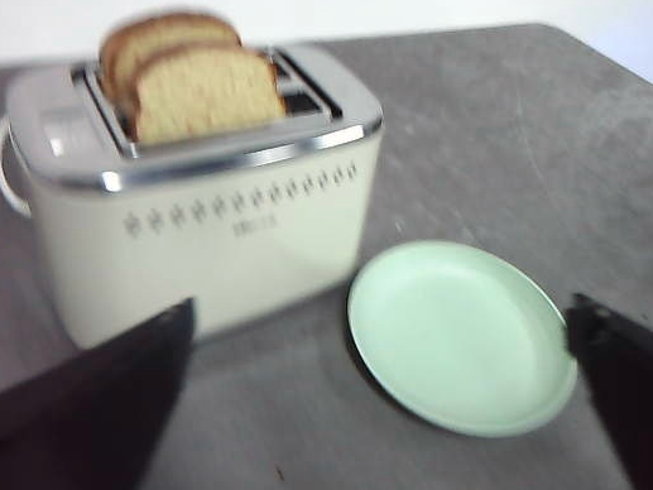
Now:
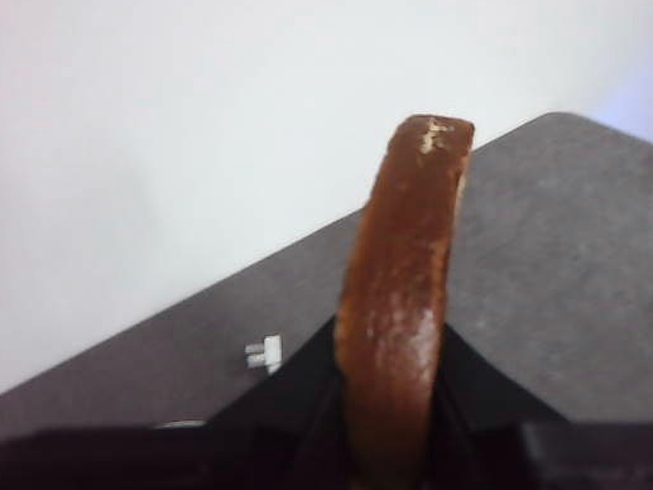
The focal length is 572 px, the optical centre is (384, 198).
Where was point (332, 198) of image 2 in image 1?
[314, 13]
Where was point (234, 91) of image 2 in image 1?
out of view
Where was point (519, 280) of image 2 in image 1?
[454, 113]
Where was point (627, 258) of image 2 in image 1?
[554, 123]
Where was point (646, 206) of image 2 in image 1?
[589, 98]
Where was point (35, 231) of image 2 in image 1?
out of view
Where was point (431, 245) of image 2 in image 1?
moved
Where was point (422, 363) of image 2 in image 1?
moved
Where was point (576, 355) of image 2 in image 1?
[478, 164]
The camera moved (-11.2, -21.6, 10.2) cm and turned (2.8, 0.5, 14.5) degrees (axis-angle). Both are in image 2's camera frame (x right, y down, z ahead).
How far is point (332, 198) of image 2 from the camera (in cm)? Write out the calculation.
In image 1: (314, 13)
Lens distortion: small
Without the rotation = (314, 13) rotated by (-2.8, -0.5, -14.5) degrees = (270, 66)
Disparity in y = 66 - 198 = -132 px
Pixels from centre = 66 - 198 = -132 px
Depth = (focal length * move down - pixels from centre * move ahead) / disparity = (572 * (-21.6) - (-132) * 10.2) / (-132) = (-12355.2 - (-1346.4)) / (-132) = -11008.8 / (-132) = 83.4 cm
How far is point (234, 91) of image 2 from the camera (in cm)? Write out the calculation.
In image 1: out of view, so can't triangulate
Depth: about 64.7 cm
